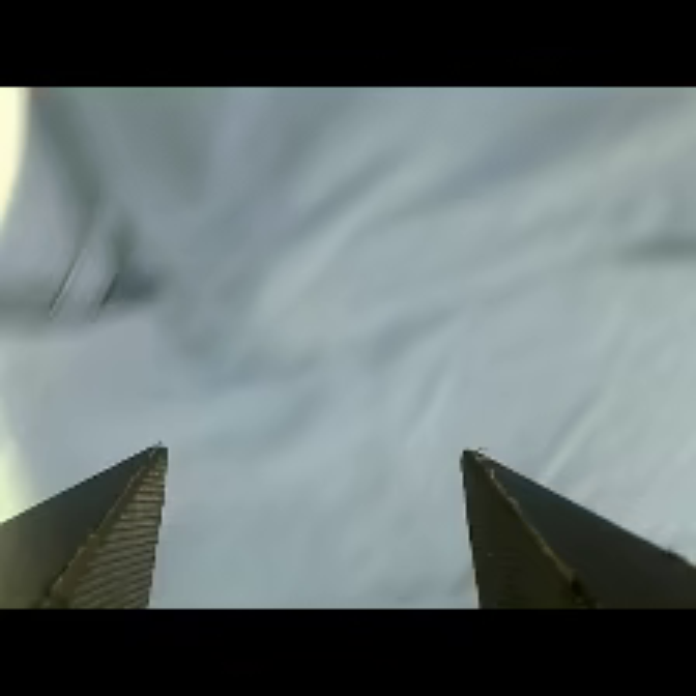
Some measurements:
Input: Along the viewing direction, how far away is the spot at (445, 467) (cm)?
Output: 29.2 centimetres.
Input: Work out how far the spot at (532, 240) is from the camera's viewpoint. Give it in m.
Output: 0.259 metres.
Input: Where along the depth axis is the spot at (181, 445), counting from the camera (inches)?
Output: 9.5 inches.
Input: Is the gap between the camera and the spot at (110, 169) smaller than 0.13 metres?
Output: No.
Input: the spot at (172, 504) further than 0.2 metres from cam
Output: Yes.
